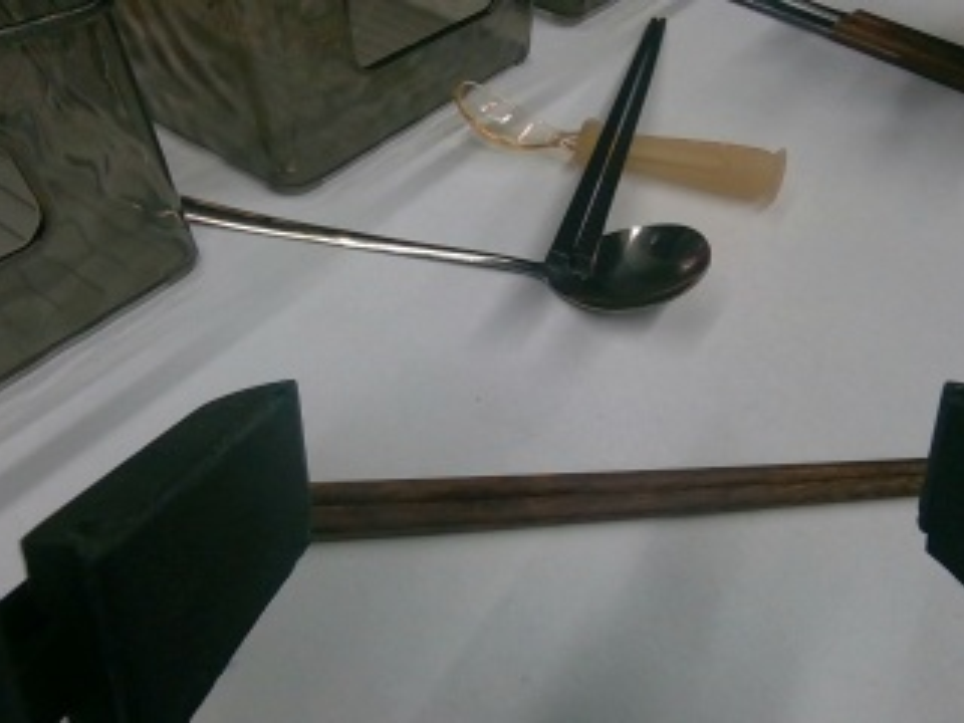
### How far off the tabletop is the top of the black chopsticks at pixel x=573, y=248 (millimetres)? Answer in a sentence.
Its top is 28 mm up.

